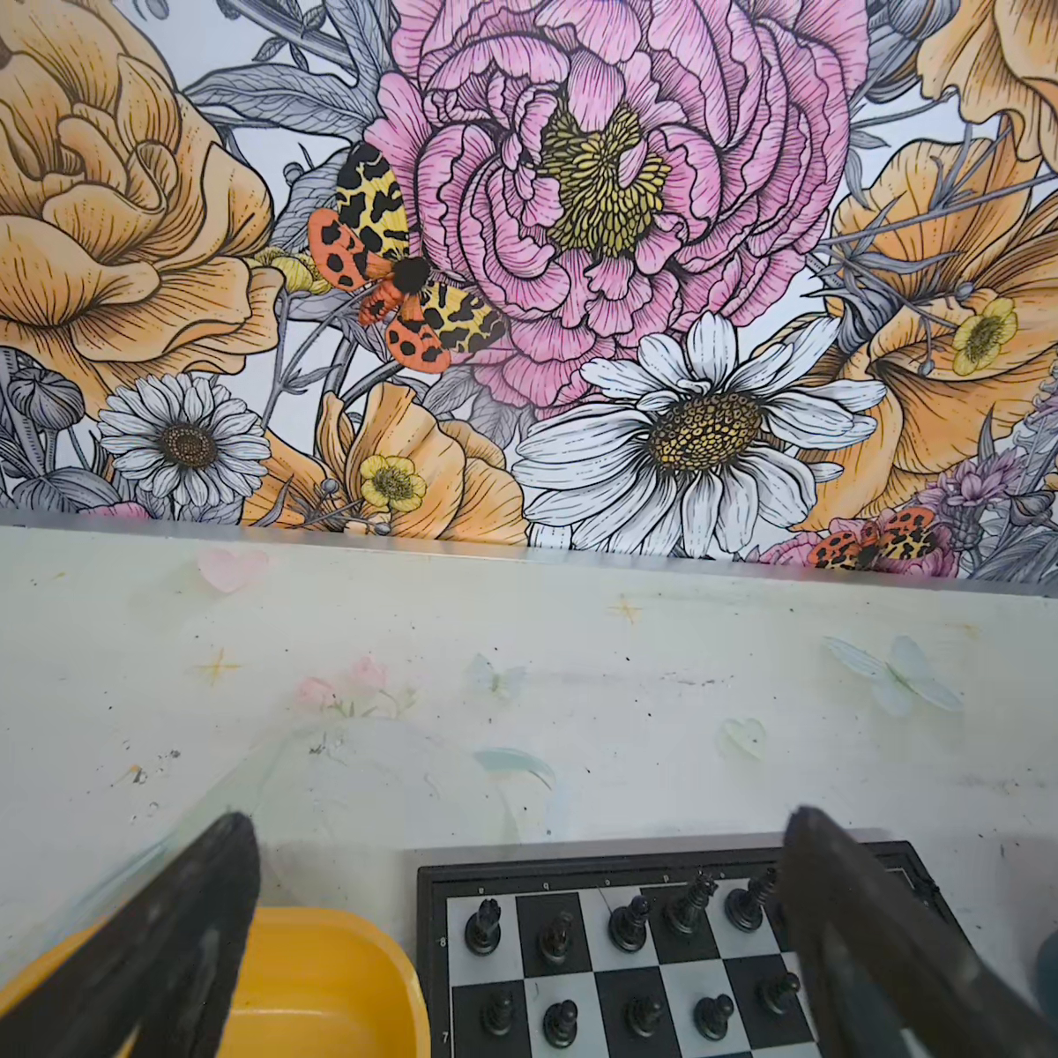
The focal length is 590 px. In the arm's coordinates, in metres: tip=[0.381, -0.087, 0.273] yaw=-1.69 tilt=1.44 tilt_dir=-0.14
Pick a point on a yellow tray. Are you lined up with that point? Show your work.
Yellow tray: pixel (322, 972)
Going straight down, the gripper lands: below the picture
Gap right in the picture ≈ -0.045 m
Gap up in the picture ≈ 0.061 m
Picture right, in the arm's axes = (cos(yaw), sin(yaw)) = (cos(-1.69), sin(-1.69)) = (-0.119, -0.993)
Picture up, in the arm's axes = (-sin(yaw), cos(yaw)) = (0.993, -0.119)
Move = gap right × picture right + gap up × picture up = -0.045 × (-0.119, -0.993) + 0.061 × (0.993, -0.119) = (0.066, 0.037) m
Goal = tip + move = (0.381, -0.087) + (0.066, 0.037) = (0.447, -0.050) m
Distance to move = √(0.066² + 0.037²) = 0.076 m
Lined up (within 0.02 m)? 0.076 ≥ 0.02, so no
